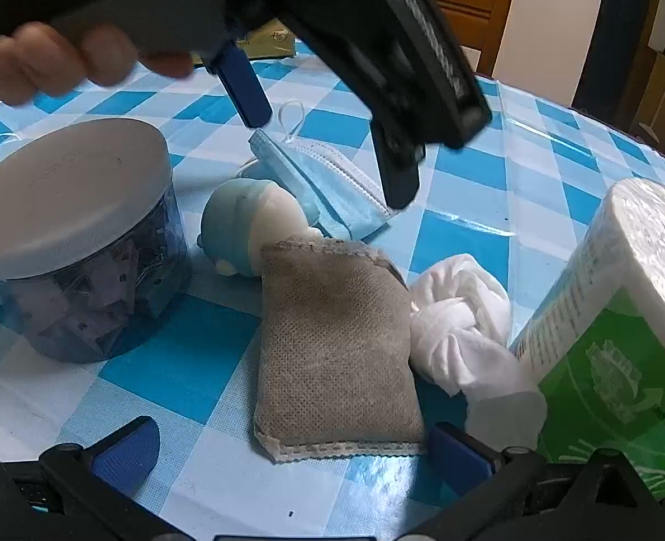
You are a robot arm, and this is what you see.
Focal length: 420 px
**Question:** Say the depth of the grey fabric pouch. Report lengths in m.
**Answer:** 0.147

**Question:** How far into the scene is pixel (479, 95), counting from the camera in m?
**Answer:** 0.109

